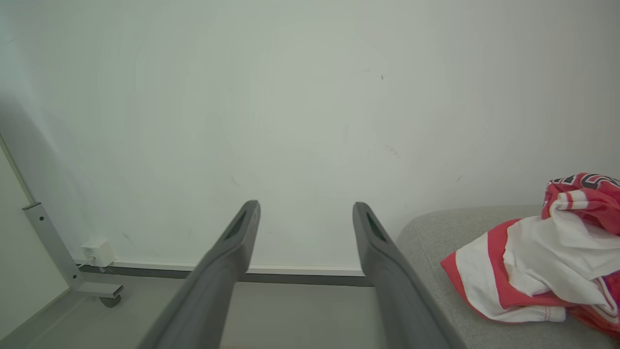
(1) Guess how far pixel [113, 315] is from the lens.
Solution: About 74.0 cm.
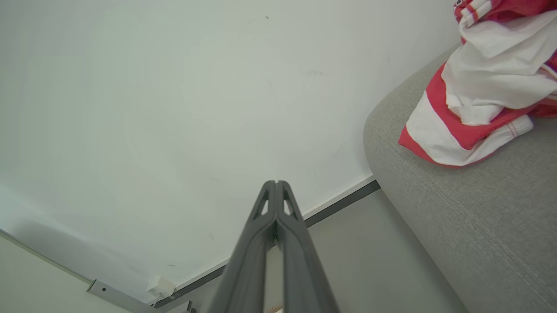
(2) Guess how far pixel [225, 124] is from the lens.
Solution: About 58.9 cm.
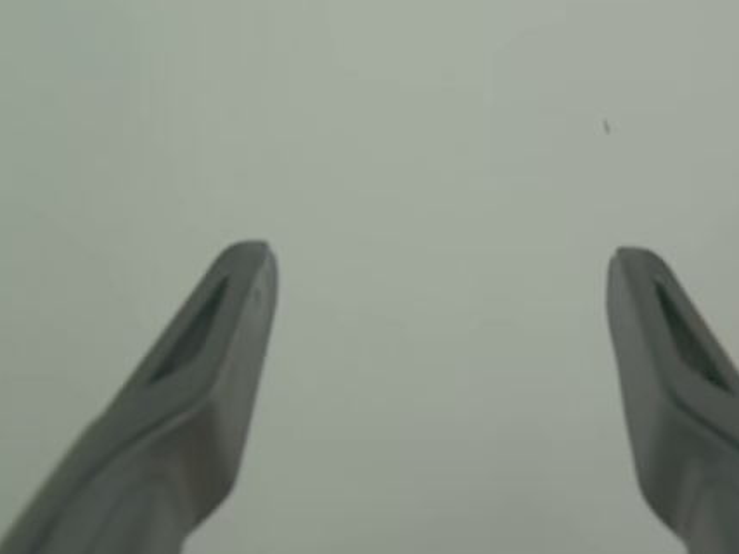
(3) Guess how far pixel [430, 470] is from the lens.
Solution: About 62.3 cm.
